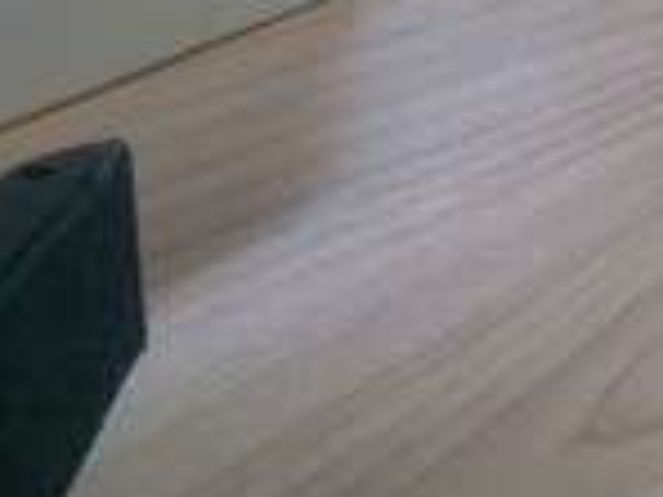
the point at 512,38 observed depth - 20.4 centimetres
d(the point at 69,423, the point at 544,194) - 12.5 centimetres
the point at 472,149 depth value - 18.9 centimetres
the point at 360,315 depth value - 17.0 centimetres
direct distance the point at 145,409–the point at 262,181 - 4.5 centimetres
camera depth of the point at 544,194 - 18.8 centimetres
